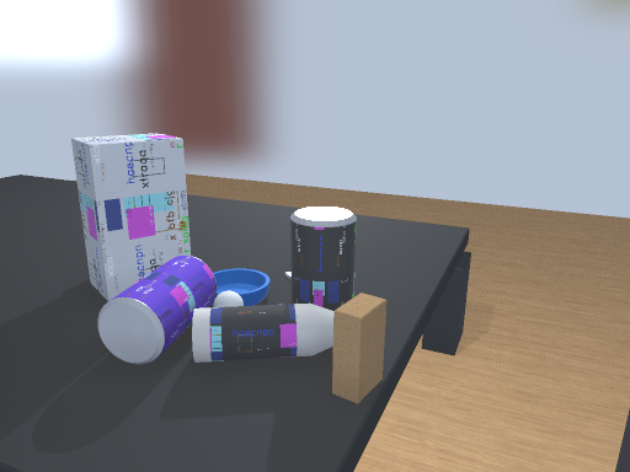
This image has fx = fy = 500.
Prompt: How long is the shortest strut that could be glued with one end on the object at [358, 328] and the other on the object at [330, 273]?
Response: 2.5 inches

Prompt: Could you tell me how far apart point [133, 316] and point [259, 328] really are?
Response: 4.3 inches

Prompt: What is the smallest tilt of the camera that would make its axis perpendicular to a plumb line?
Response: 17°

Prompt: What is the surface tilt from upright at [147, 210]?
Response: 0°

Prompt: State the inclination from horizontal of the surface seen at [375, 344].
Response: 90°

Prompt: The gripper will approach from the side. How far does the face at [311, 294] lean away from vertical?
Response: 0°

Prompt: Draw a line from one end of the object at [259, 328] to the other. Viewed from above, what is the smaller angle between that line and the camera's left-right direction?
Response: 7°

